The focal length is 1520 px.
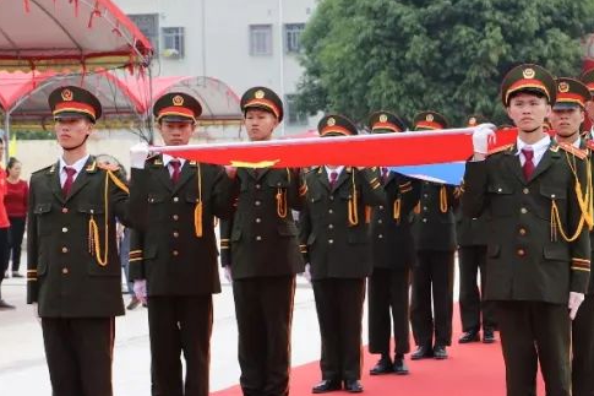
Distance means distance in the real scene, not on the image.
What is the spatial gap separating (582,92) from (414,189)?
3167 millimetres

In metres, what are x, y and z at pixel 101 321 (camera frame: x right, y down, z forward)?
(-0.92, 0.58, 7.20)

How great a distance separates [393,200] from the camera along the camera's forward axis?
1055 centimetres

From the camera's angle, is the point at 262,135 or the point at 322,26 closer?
the point at 262,135

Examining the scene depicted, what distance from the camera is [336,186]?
32.4 feet

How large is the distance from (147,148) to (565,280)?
6.95 ft

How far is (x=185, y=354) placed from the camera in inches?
314

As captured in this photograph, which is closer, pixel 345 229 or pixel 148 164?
pixel 148 164

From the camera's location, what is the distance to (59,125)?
724 cm

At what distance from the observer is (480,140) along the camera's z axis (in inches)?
252

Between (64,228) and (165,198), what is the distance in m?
0.96

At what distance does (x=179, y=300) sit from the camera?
8028 millimetres

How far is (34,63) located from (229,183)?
10215 mm

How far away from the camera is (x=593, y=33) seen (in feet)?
149

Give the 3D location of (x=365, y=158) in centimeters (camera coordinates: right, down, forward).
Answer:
(34, -19, 752)

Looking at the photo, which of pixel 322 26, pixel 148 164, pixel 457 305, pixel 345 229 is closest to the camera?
pixel 148 164

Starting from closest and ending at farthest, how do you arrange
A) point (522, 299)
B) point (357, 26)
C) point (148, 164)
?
point (522, 299)
point (148, 164)
point (357, 26)

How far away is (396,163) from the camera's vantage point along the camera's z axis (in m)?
7.56

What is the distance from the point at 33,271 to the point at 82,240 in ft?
1.08

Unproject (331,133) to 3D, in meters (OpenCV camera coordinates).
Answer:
(0.23, -0.43, 10.15)

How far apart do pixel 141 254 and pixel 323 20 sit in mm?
46492

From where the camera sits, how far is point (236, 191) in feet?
26.8

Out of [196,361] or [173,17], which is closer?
[196,361]
